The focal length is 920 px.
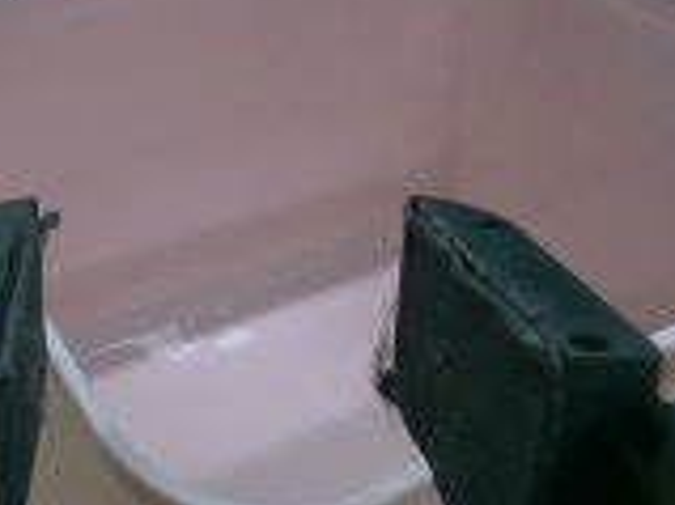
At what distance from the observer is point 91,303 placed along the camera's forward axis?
0.958 ft

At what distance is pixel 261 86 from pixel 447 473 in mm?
204

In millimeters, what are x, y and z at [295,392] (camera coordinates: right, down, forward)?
(-15, 45, 304)

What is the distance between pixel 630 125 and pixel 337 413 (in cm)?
12.5

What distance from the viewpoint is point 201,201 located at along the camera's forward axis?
0.973 feet

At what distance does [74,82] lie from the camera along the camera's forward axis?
0.235 meters

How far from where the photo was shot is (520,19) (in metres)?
0.314

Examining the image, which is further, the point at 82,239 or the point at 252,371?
the point at 252,371

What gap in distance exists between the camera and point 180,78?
0.850ft

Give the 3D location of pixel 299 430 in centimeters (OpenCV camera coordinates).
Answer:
(-1.3, 5.5, 29.3)

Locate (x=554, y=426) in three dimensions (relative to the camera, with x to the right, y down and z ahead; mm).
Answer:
(16, 13, 77)

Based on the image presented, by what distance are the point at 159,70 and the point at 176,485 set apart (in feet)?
0.522

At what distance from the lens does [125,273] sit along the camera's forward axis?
0.963 feet

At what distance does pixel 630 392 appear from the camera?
0.252 ft

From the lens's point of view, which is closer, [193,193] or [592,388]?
[592,388]

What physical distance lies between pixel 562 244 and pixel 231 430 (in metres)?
0.128

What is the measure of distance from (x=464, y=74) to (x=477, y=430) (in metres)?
0.257

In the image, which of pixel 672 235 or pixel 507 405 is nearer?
pixel 507 405

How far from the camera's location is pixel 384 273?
360 mm

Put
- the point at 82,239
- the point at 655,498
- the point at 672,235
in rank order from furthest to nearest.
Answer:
the point at 672,235 > the point at 82,239 > the point at 655,498

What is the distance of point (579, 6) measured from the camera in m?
0.299

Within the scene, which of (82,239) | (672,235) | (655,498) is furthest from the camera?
(672,235)

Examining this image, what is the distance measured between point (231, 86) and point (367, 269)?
112 mm
